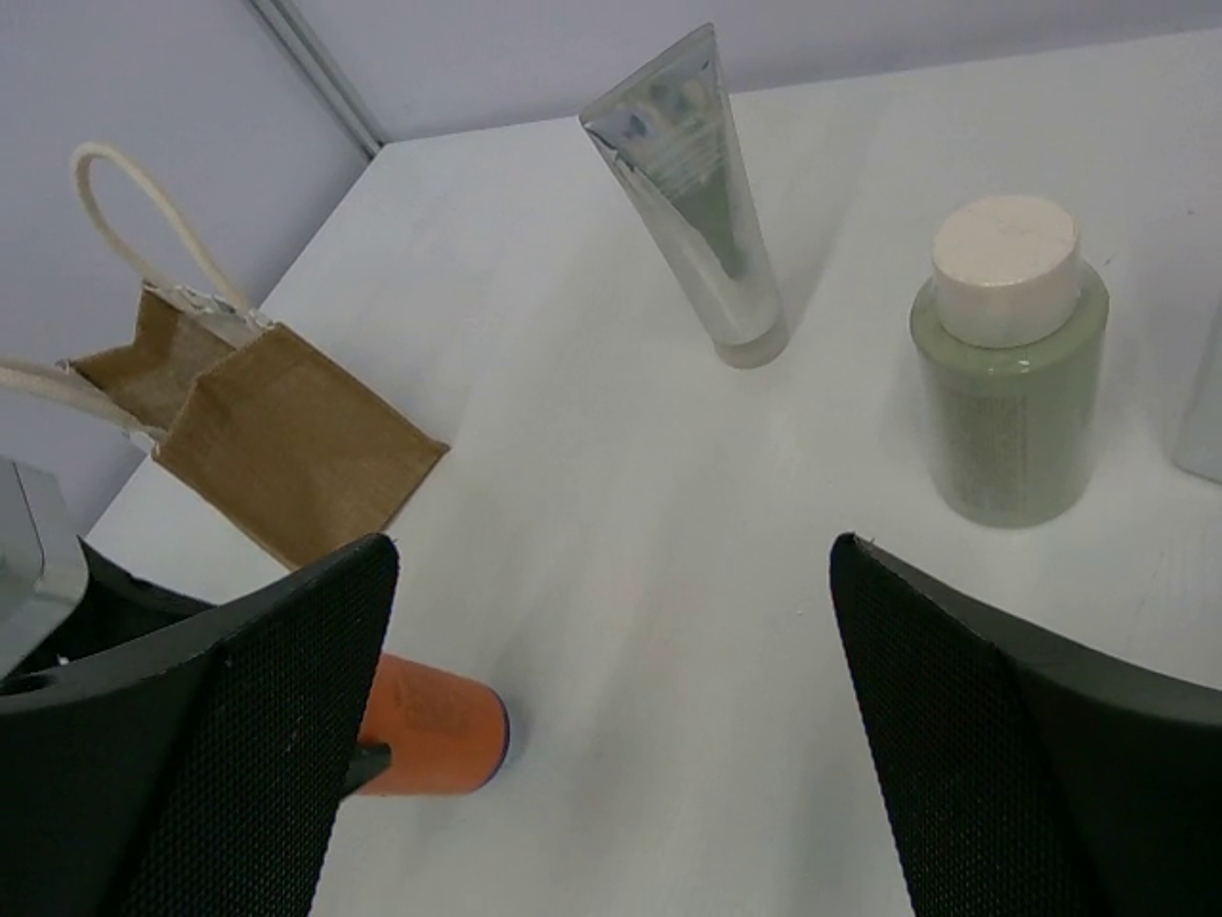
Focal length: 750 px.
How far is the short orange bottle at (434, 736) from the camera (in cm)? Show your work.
Real size: about 5.3 cm
Endpoints: (419, 793), (451, 675)
Apparent size = sqrt((451 - 419)^2 + (793 - 675)^2) = 122 px
Distance = focal length * real size / apparent size = 750 * 5.3 / 122 = 32.6 cm
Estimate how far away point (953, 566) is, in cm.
35.3
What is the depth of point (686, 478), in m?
0.446
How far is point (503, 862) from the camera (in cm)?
36.4
